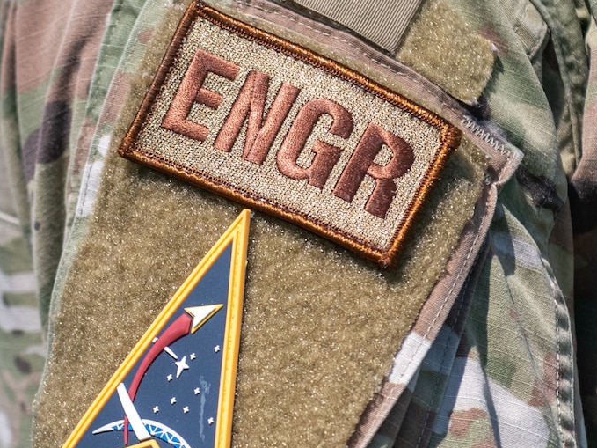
Let me know the depth of the engr patch near (289, 135). Reply in plain English.
Answer:
The distance between the lens and the engr patch near (289, 135) is 688 mm.
